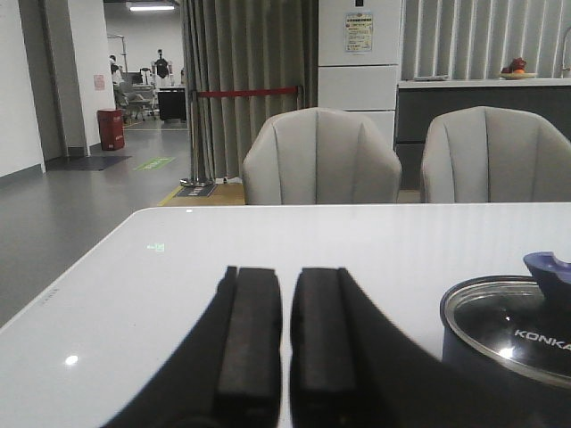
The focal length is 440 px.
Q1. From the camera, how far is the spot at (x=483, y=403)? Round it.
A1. about 7 cm

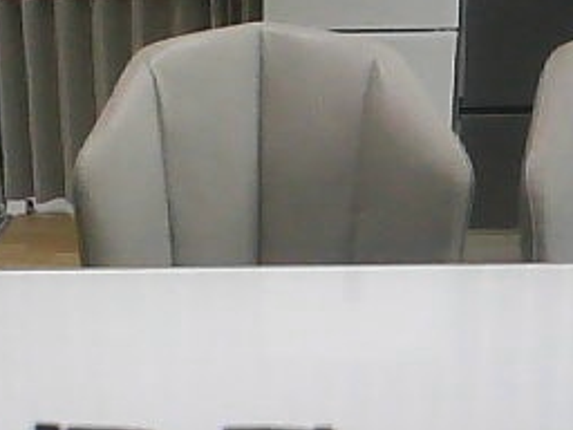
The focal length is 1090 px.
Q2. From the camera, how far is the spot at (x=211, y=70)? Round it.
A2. about 135 cm

